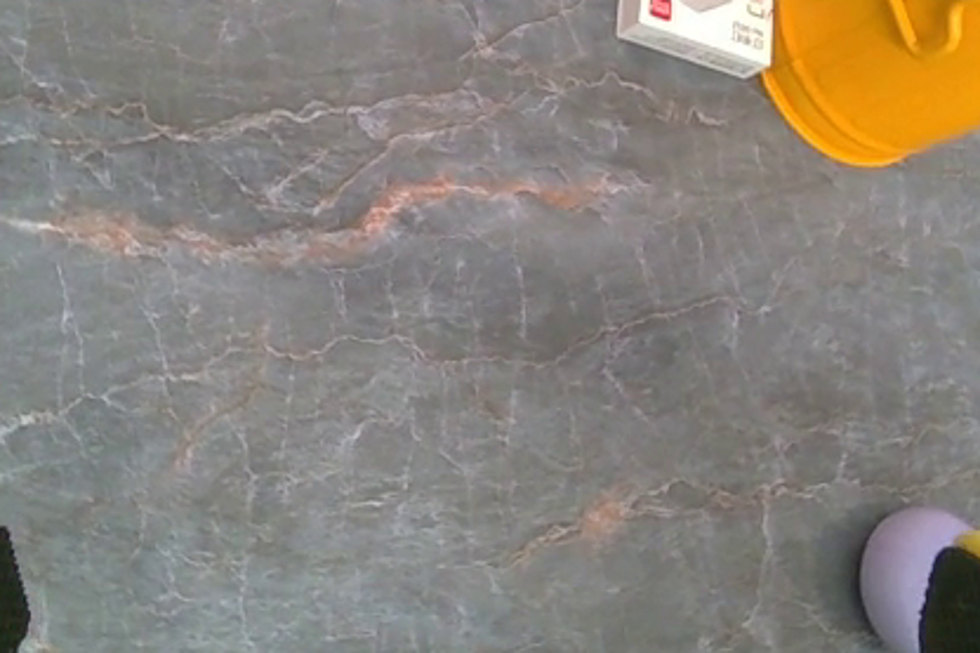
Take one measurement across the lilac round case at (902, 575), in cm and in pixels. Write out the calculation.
Actual size ≈ 4.4 cm
Edges: (880, 636), (928, 508)
Size in the image = √((928 - 880)² + (636 - 508)²) = 137 px
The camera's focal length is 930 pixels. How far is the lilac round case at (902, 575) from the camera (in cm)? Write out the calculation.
Distance from the camera = focal length · actual size / size in the image = 930 · 4.4 / 137 = 29.9 cm
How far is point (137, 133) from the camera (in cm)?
25.2
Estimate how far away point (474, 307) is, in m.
0.278
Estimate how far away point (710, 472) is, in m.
0.298
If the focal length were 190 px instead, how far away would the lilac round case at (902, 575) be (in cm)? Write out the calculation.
Distance from the camera = focal length · actual size / size in the image = 190 · 4.4 / 137 = 6.1 cm
